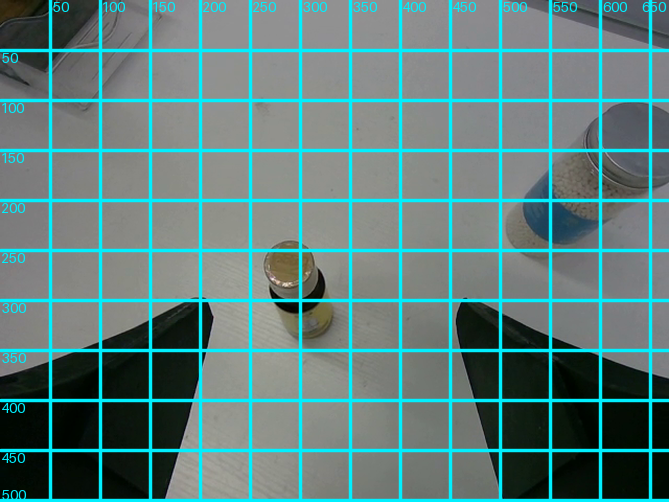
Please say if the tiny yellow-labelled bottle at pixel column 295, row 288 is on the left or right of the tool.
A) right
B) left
B
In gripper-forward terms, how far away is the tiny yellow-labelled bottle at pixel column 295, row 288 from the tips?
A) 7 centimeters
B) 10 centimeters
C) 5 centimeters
C
